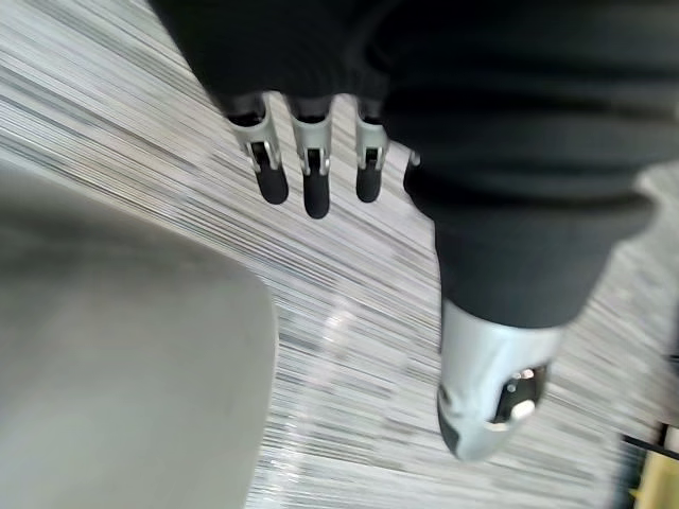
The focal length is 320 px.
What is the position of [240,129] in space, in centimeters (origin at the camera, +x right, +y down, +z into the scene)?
(-4.5, -5.4, 13.3)

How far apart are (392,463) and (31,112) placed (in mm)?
859

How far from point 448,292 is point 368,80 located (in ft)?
0.158

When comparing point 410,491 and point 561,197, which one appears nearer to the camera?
point 561,197

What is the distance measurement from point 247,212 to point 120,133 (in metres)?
0.208

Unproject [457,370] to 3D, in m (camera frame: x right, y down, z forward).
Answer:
(0.026, 0.026, 0.077)

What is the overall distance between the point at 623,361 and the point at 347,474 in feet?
3.554

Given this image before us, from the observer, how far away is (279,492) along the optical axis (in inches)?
22.67

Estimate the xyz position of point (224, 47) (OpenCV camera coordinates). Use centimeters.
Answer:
(-2.6, -4.5, 6.8)

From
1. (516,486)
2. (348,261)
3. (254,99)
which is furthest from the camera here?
(516,486)

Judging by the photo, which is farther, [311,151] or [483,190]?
[311,151]

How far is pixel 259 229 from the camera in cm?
56.5

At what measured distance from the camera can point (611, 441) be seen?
3.532 feet

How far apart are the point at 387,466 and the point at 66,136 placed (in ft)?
2.650

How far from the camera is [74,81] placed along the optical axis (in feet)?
1.476

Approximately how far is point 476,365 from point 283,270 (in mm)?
534

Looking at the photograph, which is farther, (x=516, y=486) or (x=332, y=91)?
(x=516, y=486)

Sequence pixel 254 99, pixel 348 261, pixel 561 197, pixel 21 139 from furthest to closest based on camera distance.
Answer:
pixel 348 261, pixel 21 139, pixel 254 99, pixel 561 197

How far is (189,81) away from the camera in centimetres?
51.6

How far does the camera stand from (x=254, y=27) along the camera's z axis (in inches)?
2.44

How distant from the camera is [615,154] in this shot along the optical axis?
0.048 metres

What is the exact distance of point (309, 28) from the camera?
0.196 ft

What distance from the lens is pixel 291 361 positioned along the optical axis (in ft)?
1.937
